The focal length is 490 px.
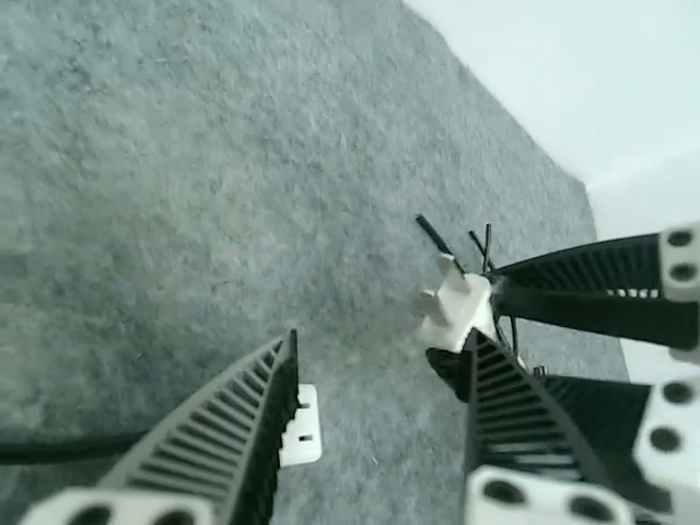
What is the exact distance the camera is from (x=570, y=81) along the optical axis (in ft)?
1.853

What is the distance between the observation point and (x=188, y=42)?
238 millimetres

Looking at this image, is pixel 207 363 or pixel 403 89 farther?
pixel 403 89

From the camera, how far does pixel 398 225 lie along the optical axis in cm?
32.9

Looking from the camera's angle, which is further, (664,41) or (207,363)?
(664,41)

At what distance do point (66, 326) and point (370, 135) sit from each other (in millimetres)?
234

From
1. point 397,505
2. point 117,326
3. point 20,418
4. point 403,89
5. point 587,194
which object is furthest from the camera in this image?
point 587,194

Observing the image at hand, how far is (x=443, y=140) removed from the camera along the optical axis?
1.398 feet

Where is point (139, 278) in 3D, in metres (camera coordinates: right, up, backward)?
(-0.077, -0.005, -0.183)

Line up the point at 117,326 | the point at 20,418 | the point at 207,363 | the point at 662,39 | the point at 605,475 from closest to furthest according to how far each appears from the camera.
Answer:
the point at 605,475
the point at 20,418
the point at 117,326
the point at 207,363
the point at 662,39

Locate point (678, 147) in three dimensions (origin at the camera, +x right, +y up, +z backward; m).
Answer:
(0.454, 0.160, -0.678)

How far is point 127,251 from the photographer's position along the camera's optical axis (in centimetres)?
18.3

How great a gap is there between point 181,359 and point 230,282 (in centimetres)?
4.1

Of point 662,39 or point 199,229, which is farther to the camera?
point 662,39

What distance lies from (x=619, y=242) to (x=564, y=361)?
37.3 cm

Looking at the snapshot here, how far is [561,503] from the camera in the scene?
7.0 cm

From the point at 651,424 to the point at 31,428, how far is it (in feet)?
0.532

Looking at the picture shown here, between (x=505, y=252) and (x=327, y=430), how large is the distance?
28.5 cm

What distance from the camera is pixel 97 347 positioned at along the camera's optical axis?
0.542 feet

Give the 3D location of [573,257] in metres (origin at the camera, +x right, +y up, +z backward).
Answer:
(0.066, 0.002, -0.144)

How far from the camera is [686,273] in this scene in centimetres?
12.1

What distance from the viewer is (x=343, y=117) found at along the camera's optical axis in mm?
321

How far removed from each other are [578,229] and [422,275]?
0.412m
